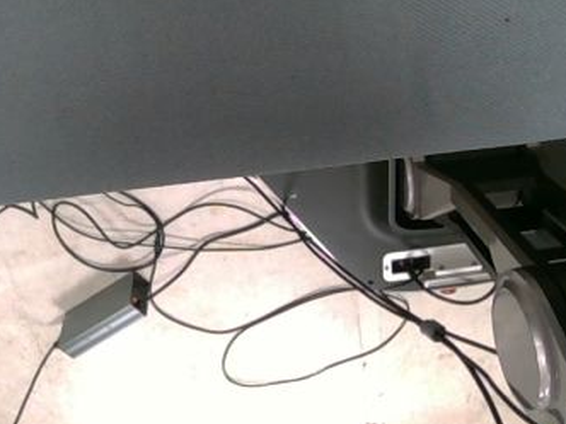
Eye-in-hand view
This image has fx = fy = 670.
- Need to know how long the small grey box is before moving on. I need it in metres.
- Roughly 0.23 m
